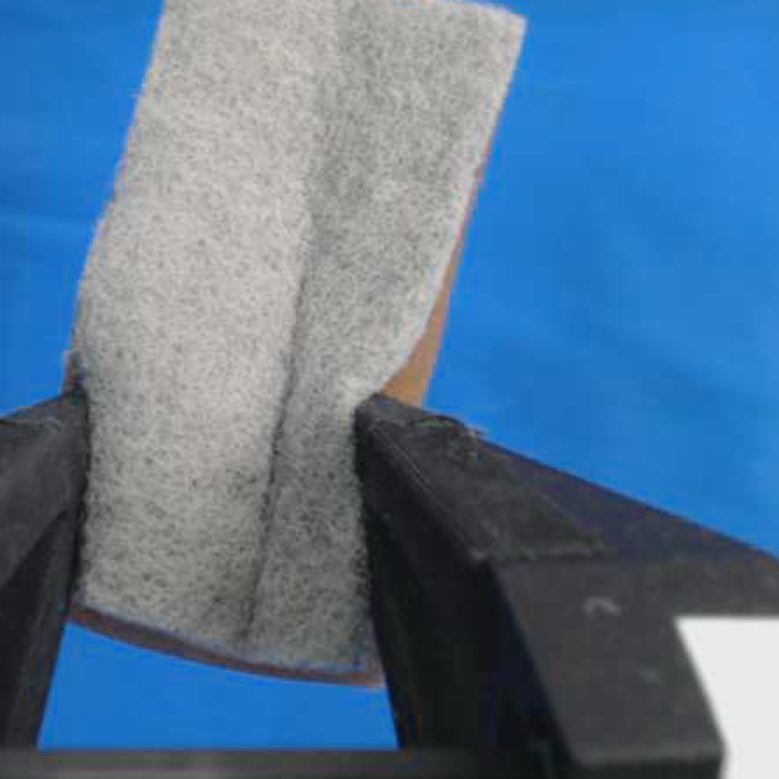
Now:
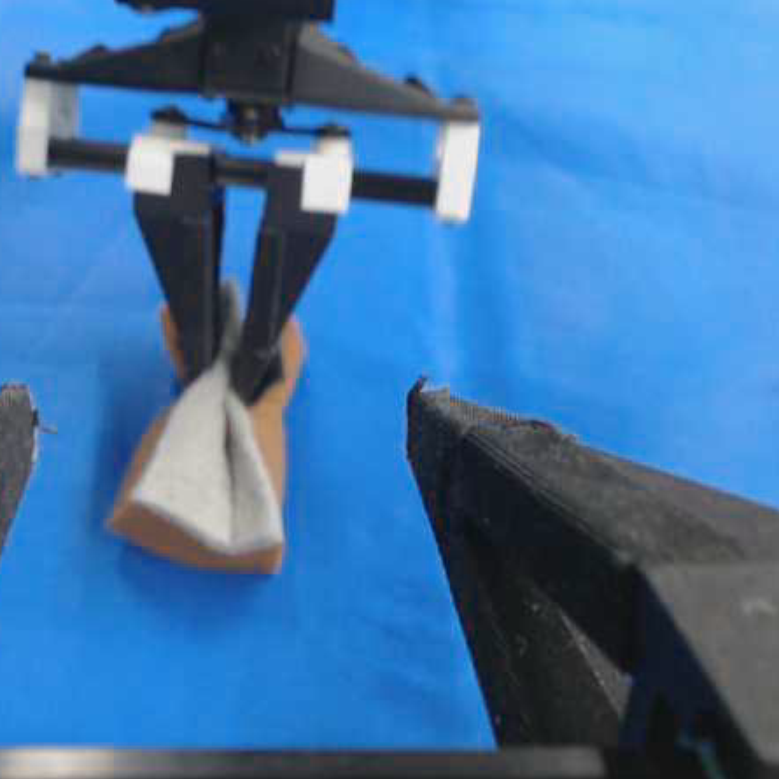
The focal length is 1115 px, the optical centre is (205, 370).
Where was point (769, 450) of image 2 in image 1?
out of view
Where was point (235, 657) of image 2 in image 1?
out of view
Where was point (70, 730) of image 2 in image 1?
out of view
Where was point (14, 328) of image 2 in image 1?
hidden
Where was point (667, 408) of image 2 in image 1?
out of view
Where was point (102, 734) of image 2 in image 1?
out of view
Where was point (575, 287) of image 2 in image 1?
out of view
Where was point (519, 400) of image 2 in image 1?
out of view
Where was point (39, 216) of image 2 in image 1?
hidden
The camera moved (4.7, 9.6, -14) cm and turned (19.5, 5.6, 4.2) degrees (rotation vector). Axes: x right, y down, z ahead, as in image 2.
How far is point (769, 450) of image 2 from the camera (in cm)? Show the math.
In image 1: out of view, so can't triangulate
Depth by eye ≈ 38.9 cm
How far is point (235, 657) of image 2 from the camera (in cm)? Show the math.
In image 1: out of view, so can't triangulate
Depth by eye ≈ 34.4 cm
